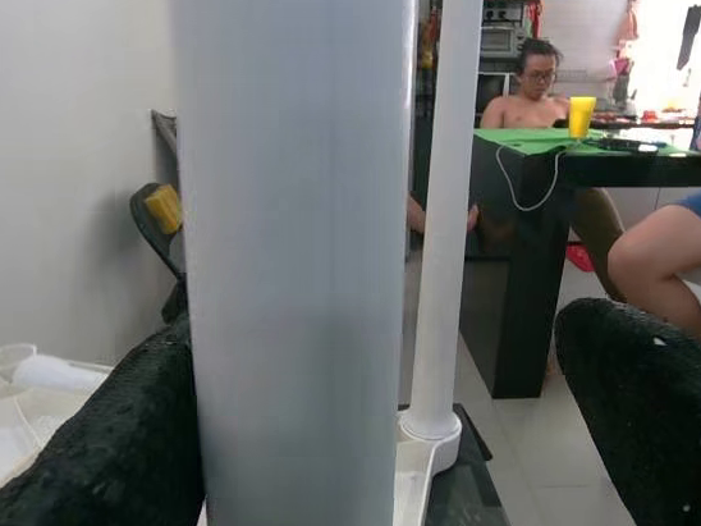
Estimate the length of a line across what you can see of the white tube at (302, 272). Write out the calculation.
Physical span: about 3.0 cm
Edges: (188, 272), (402, 272)
Span in pixels = 402 - 188 = 214 px
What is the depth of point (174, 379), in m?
0.069
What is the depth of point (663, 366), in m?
0.072
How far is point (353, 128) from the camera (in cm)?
6.5
